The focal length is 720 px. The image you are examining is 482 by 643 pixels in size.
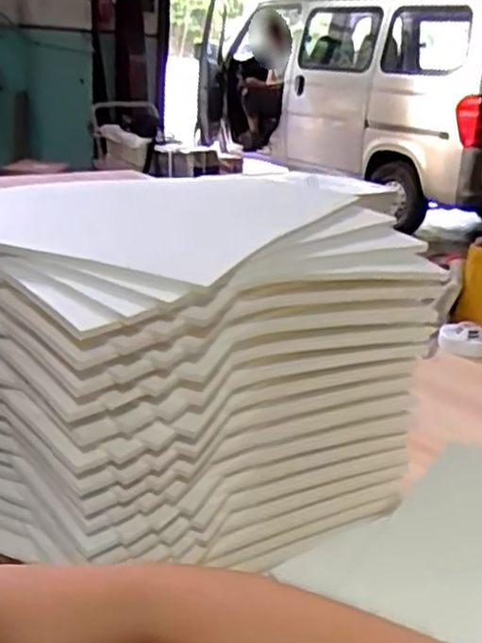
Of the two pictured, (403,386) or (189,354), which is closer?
(189,354)

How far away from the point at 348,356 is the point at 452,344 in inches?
27.71

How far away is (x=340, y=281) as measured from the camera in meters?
0.599

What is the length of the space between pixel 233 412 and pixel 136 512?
0.360 feet

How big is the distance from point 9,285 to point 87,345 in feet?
0.324

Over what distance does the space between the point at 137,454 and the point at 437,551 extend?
25.1cm

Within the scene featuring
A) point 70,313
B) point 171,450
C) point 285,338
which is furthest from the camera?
point 285,338

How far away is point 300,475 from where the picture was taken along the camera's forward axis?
66.2 centimetres

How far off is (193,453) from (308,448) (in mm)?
168

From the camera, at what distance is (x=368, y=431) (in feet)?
2.310

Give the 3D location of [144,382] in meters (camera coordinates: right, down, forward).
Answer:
(-0.065, 0.041, 0.486)

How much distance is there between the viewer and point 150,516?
0.540 m

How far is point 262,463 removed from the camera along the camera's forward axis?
0.623 m

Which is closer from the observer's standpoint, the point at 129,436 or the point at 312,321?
the point at 129,436

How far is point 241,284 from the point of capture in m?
0.521

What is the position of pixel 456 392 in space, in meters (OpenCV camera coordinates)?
(0.339, 0.114, 1.147)

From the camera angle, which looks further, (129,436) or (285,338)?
(285,338)

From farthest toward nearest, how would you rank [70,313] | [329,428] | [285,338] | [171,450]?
[329,428] → [285,338] → [171,450] → [70,313]

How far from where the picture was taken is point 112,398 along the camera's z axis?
0.478 metres

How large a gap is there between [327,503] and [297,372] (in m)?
0.167

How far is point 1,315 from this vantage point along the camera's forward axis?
535 mm

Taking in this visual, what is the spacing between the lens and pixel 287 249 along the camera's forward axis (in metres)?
0.568

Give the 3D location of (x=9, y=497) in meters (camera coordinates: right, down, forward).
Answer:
(-0.214, 0.162, 0.651)
